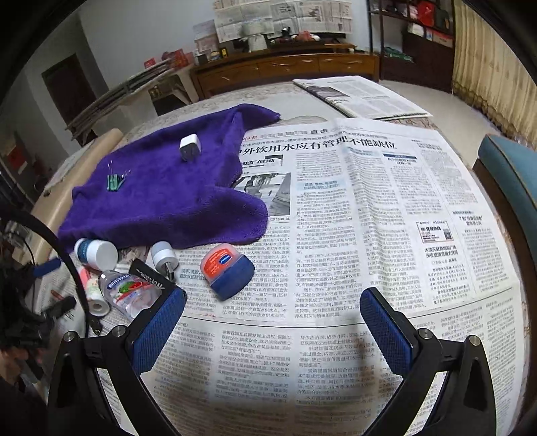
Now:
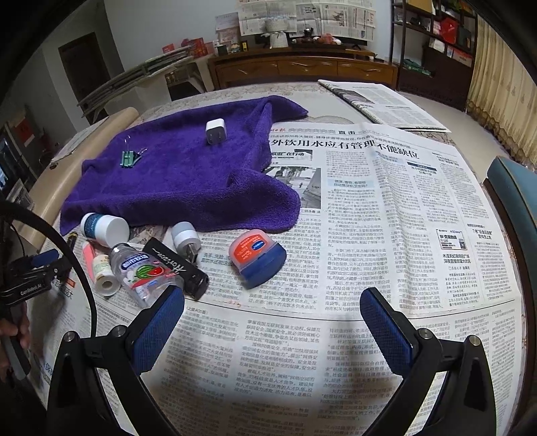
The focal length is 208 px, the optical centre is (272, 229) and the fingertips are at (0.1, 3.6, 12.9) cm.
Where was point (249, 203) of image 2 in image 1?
[218, 218]
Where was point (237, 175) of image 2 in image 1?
[202, 193]
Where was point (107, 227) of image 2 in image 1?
[97, 252]
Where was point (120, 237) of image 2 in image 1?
[109, 260]
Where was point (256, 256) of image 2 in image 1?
[223, 270]
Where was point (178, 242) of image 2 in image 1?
[156, 261]
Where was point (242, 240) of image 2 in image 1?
[210, 255]
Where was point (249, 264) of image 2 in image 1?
[217, 279]
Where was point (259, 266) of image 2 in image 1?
[226, 280]
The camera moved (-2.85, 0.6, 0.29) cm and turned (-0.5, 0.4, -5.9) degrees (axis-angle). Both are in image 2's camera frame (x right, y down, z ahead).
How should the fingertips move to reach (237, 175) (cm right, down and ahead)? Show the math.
Match in image 1: (202, 193)
Lens distortion: too large to triangulate
Depth ≈ 16.0 cm
Right of the camera ≈ -2.8 cm
Down from the camera ≈ -4.3 cm
Offset = (right, down, depth) - fingertips = (-2.8, -4.3, 16.0) - (0.1, 3.6, 12.9) = (-2.9, -7.9, 3.1) cm
Would closing now pinch that exact spot? no
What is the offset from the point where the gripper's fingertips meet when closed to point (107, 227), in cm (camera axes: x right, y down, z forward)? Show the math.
Match in image 1: (97, 252)
Lens distortion: too large to triangulate
Depth ≈ 16.1 cm
Right of the camera ≈ -16.7 cm
Down from the camera ≈ -0.1 cm
Offset = (right, down, depth) - fingertips = (-16.7, -0.1, 16.1) - (0.1, 3.6, 12.9) = (-16.8, -3.7, 3.2) cm
Would closing now pinch that exact spot? no
